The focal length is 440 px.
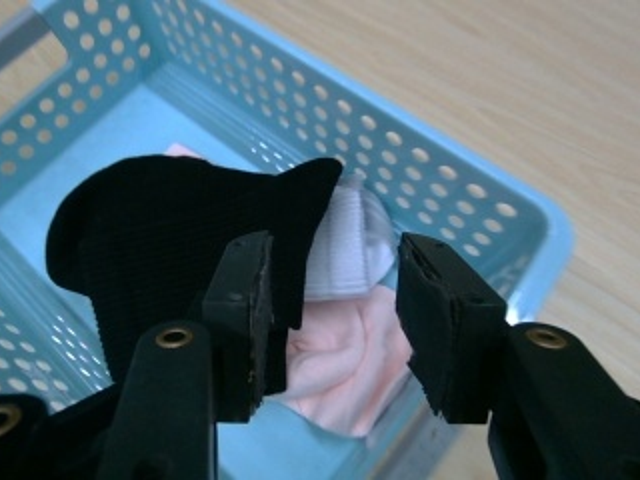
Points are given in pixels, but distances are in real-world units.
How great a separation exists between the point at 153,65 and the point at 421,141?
8.37 inches

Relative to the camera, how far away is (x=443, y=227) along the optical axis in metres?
0.237

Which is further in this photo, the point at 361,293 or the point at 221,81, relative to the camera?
the point at 221,81

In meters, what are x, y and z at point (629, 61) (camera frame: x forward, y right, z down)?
(0.306, 0.211, -0.123)

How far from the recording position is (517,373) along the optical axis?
0.216 ft

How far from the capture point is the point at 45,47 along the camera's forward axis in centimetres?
33.2

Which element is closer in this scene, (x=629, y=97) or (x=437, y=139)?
(x=437, y=139)

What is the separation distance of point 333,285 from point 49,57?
29.5cm

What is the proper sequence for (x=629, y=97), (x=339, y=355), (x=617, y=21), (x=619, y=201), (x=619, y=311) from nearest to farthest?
(x=339, y=355), (x=619, y=311), (x=619, y=201), (x=629, y=97), (x=617, y=21)

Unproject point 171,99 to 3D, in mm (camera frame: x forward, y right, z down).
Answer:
(301, -105, -100)

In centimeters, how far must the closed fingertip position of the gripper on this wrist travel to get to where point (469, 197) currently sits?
11.6

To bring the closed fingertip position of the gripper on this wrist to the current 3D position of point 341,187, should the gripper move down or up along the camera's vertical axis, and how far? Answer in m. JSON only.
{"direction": "up", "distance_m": 0.036}

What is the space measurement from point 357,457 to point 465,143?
20.0 centimetres

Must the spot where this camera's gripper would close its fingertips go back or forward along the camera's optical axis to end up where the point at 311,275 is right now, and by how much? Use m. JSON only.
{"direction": "forward", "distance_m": 0.115}

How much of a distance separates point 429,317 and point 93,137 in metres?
0.287

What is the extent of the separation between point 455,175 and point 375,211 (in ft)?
0.198

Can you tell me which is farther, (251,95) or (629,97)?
(629,97)

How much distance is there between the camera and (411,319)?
0.094 meters

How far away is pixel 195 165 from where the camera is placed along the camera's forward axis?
249mm

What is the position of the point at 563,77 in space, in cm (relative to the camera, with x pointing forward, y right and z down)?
(30.3, 16.5, -11.1)

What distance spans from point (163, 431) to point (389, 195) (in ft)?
0.695

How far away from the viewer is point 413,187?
0.228m

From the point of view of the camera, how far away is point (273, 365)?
0.689 feet

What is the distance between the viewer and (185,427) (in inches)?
2.04

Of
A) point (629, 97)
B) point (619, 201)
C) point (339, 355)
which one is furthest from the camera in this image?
point (629, 97)

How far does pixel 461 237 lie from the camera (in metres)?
0.233

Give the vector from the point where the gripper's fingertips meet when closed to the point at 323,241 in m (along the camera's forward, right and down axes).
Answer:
(0.121, -0.001, -0.006)
